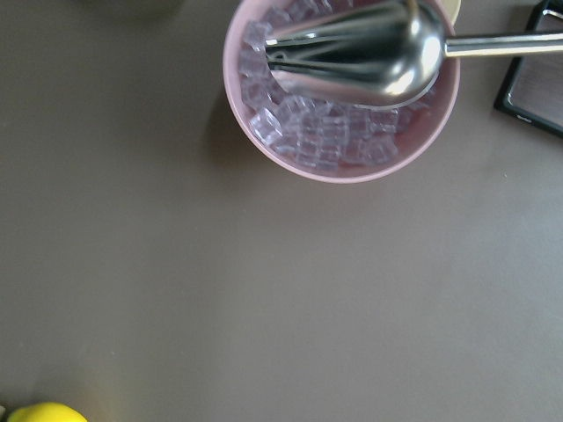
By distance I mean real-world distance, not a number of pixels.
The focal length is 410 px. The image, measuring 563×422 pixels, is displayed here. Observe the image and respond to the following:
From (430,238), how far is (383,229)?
57mm

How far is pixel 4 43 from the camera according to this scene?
47.0 cm

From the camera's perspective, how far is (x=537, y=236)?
1.579ft

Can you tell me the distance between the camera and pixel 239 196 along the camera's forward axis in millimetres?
472

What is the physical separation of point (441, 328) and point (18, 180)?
521 millimetres

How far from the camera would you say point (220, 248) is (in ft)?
1.546

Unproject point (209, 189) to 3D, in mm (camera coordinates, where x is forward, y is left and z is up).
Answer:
(472, 85, 24)

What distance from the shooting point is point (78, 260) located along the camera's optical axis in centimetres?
46.9

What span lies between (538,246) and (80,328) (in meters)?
0.545

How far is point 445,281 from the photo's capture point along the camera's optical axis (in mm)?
478

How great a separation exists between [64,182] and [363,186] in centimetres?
34.7

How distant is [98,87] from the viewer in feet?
1.549

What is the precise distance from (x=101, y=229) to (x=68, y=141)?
0.110 metres

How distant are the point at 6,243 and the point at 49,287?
72mm

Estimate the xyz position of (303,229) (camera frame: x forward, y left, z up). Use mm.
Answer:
(473, -24, -24)

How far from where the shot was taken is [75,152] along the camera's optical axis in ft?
1.544

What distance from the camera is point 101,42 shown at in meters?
0.473

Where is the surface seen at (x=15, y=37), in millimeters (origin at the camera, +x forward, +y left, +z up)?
(471, 311, 201)
